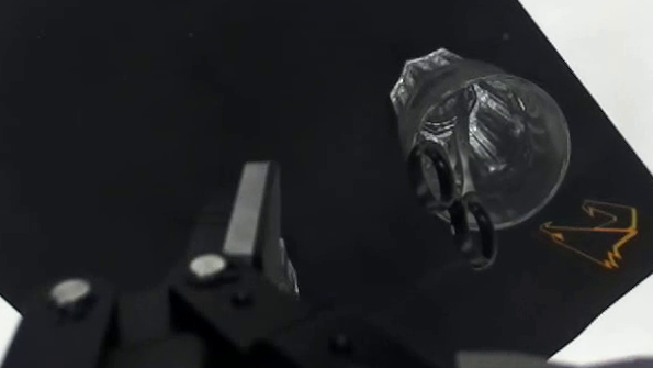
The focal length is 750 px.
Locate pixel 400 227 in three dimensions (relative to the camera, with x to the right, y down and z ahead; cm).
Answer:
(4.8, 2.8, 49.8)

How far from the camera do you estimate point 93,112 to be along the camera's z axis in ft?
1.501

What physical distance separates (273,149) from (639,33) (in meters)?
0.242

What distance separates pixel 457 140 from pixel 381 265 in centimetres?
10.2

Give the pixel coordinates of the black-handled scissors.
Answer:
(458,211)

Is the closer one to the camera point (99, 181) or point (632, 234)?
point (99, 181)

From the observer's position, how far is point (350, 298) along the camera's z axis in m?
0.513

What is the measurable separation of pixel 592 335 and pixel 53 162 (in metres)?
0.380

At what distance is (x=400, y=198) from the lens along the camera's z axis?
0.491 metres

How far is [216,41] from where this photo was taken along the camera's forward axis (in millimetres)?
447

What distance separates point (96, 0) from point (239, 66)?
9.2 centimetres

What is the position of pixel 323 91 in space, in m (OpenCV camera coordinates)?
(-0.002, -0.058, 0.463)

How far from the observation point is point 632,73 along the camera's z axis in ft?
1.550

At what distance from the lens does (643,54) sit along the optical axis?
0.469 metres

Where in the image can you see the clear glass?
(532, 143)

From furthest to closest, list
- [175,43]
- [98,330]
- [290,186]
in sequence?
[290,186] → [175,43] → [98,330]

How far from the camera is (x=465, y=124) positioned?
464mm

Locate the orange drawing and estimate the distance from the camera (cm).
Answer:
[596, 235], 51.0 cm

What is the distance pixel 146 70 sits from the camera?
45.1cm

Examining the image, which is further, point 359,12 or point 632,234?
point 632,234
